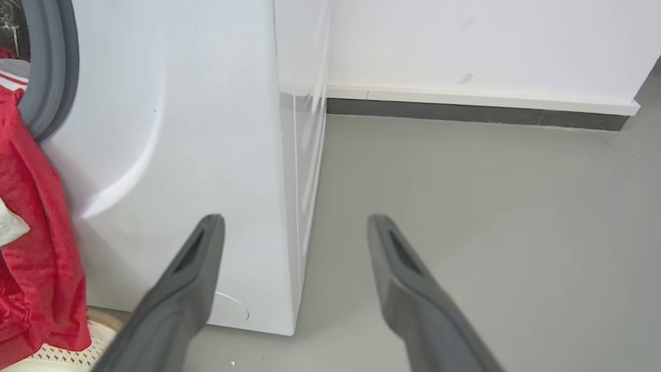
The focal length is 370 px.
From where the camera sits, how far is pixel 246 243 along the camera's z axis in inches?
13.66

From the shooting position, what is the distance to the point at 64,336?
0.362 meters

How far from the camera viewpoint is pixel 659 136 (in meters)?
0.919

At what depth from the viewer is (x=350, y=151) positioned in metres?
0.851

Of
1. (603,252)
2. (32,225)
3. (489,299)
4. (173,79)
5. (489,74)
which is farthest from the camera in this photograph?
(489,74)

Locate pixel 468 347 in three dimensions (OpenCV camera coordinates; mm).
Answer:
(26, 31, 71)

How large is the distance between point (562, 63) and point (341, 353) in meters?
0.756

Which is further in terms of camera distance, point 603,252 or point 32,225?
point 603,252

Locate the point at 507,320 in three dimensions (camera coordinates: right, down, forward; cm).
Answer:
(26.7, 20.4, 56.7)

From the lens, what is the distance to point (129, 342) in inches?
2.54

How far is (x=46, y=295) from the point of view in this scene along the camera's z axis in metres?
0.333

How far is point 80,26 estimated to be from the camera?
228 mm

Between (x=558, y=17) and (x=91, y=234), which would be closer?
(x=91, y=234)

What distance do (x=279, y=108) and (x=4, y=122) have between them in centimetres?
24.6

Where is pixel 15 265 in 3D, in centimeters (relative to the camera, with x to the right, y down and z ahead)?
(-30.3, 7.6, 31.0)

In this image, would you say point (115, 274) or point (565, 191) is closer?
point (115, 274)

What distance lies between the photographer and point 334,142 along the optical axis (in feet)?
2.857

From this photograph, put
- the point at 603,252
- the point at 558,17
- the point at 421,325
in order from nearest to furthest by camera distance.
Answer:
the point at 421,325
the point at 603,252
the point at 558,17

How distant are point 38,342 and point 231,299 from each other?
0.208 metres

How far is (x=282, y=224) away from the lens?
324 millimetres

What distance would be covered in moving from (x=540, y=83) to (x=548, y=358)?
59.7 cm

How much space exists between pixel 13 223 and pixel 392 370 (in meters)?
0.482

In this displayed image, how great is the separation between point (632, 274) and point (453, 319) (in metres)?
0.742
